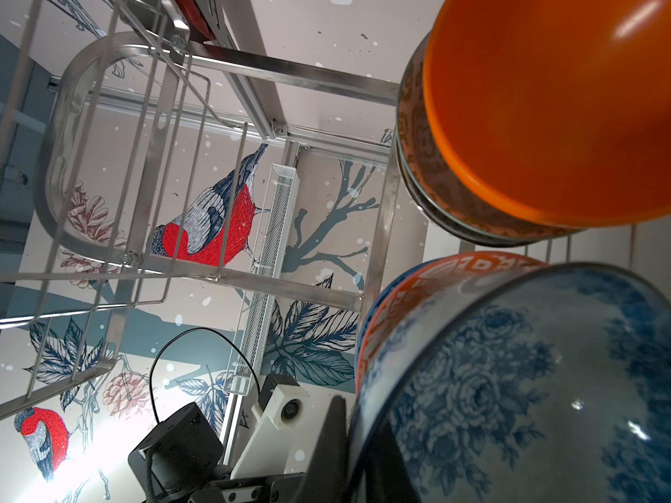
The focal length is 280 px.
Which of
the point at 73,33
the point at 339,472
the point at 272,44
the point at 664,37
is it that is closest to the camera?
the point at 339,472

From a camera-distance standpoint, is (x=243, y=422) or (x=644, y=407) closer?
(x=644, y=407)

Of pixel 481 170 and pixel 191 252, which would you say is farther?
pixel 191 252

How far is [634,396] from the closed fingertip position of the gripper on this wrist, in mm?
109

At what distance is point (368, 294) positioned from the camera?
0.665ft

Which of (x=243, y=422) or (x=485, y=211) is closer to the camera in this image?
(x=485, y=211)

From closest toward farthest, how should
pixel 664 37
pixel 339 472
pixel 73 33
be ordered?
pixel 339 472 → pixel 664 37 → pixel 73 33

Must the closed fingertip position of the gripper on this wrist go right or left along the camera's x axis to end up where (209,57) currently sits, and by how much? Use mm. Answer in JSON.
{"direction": "left", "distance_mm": 103}

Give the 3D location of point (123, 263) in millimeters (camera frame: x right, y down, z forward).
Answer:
(-143, 7, 204)

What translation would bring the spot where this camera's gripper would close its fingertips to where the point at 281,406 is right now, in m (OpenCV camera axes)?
(-0.055, 0.084, 0.171)

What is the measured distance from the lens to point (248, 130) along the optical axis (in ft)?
2.293

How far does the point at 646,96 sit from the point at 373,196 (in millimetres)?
621

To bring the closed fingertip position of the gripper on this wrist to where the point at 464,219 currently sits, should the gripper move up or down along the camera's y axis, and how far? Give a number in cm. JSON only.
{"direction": "up", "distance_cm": 6.3}

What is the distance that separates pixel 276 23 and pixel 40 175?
0.354 meters

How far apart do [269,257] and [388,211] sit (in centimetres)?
49.7

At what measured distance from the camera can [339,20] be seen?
1.267 ft

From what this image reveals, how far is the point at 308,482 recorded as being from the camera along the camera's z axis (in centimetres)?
6.2

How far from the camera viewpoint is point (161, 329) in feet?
2.320

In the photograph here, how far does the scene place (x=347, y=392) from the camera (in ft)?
2.224

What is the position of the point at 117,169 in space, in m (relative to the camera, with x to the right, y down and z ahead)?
(-0.531, -0.190, 0.733)

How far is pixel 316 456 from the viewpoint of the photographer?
2.73 inches

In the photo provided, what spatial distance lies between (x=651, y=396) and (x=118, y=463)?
0.939 meters

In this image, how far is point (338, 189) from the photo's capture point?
71.2 centimetres

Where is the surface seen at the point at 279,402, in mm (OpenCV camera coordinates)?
(-50, 130, 266)

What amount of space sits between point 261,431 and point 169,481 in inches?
4.18

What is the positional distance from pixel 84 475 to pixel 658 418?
99.4 cm

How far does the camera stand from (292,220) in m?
0.713
